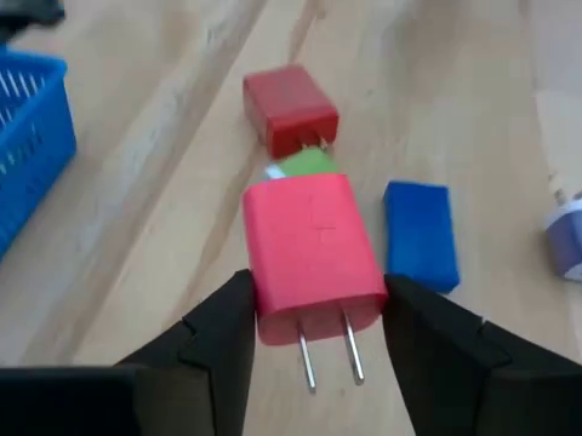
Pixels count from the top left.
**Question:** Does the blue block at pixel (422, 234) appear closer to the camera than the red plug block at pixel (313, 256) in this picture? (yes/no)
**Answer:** No.

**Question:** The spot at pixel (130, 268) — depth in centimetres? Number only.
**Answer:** 20.8

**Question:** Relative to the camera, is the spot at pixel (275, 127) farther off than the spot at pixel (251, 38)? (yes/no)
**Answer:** No.

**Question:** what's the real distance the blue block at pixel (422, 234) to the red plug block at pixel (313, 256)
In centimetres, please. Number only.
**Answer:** 12.7

